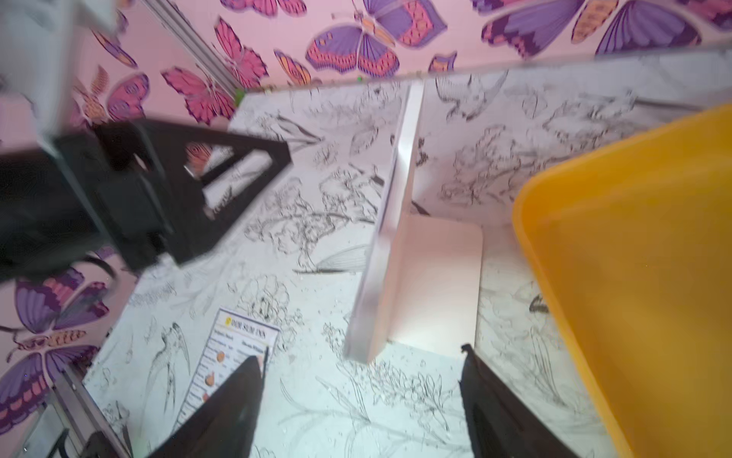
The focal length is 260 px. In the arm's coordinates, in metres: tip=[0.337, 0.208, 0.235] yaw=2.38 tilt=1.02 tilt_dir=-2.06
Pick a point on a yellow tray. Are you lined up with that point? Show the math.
Yellow tray: at (623, 216)
Going straight down, the gripper lands at: (443, 374)
Gap right in the image: about 0.200 m
Gap up in the image: about 0.134 m
Image right, in the arm's axes = (cos(yaw), sin(yaw)) = (cos(2.38), sin(2.38)) = (-0.724, 0.690)
Image up, in the arm's axes = (-sin(yaw), cos(yaw)) = (-0.690, -0.724)
Move = gap right * image right + gap up * image up = 0.200 * (-0.724, 0.690) + 0.134 * (-0.690, -0.724) = (-0.237, 0.041) m
Goal = tip + move = (0.337, 0.208) + (-0.237, 0.041) = (0.100, 0.249) m
Distance to move = sqrt((-0.237)^2 + 0.041^2) = 0.241 m
Lined up (within 0.02 m)? 0.241 >= 0.02, so no
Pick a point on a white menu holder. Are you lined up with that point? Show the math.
White menu holder: at (415, 307)
Going straight down, the gripper lands at: (443, 374)
Gap right in the image: about -0.022 m
Gap up in the image: about 0.066 m
Image right, in the arm's axes = (cos(yaw), sin(yaw)) = (cos(2.38), sin(2.38)) = (-0.724, 0.690)
Image up, in the arm's axes = (-sin(yaw), cos(yaw)) = (-0.690, -0.724)
Move = gap right * image right + gap up * image up = -0.022 * (-0.724, 0.690) + 0.066 * (-0.690, -0.724) = (-0.030, -0.063) m
Goal = tip + move = (0.337, 0.208) + (-0.030, -0.063) = (0.307, 0.145) m
Distance to move = sqrt((-0.030)^2 + (-0.063)^2) = 0.070 m
Lined up (within 0.02 m)? 0.070 >= 0.02, so no
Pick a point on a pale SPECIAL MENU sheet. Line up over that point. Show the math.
Pale SPECIAL MENU sheet: at (242, 337)
Going straight down, the gripper lands at: (443, 374)
Gap right in the image: about -0.298 m
Gap up in the image: about 0.045 m
Image right, in the arm's axes = (cos(yaw), sin(yaw)) = (cos(2.38), sin(2.38)) = (-0.724, 0.690)
Image up, in the arm's axes = (-sin(yaw), cos(yaw)) = (-0.690, -0.724)
Move = gap right * image right + gap up * image up = -0.298 * (-0.724, 0.690) + 0.045 * (-0.690, -0.724) = (0.185, -0.238) m
Goal = tip + move = (0.337, 0.208) + (0.185, -0.238) = (0.522, -0.030) m
Distance to move = sqrt(0.185^2 + (-0.238)^2) = 0.301 m
Lined up to begin with (within 0.02 m)? 0.301 >= 0.02, so no
